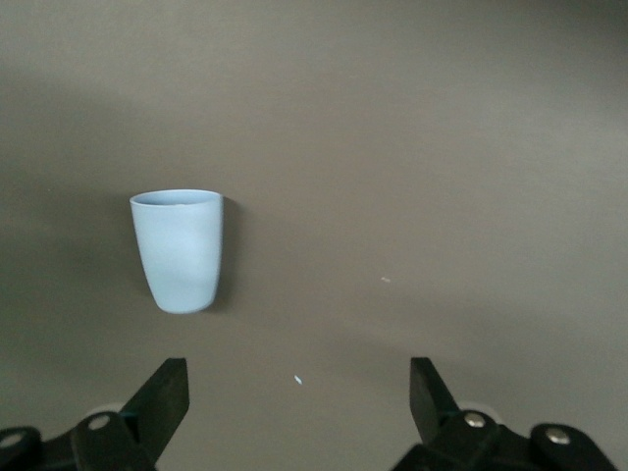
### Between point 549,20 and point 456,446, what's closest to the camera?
point 456,446

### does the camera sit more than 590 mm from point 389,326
Nope.

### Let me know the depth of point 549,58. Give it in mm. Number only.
361

